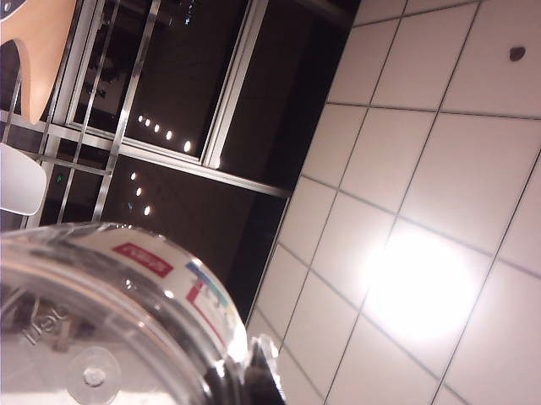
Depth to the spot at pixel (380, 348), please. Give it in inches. around 74.4 in
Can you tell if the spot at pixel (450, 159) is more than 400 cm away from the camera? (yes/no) no
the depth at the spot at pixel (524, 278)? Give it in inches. around 55.0 in
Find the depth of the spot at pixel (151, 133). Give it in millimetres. around 2805 mm
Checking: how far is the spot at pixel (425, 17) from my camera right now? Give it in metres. around 2.162 m
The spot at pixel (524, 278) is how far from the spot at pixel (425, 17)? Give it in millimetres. around 1518 mm
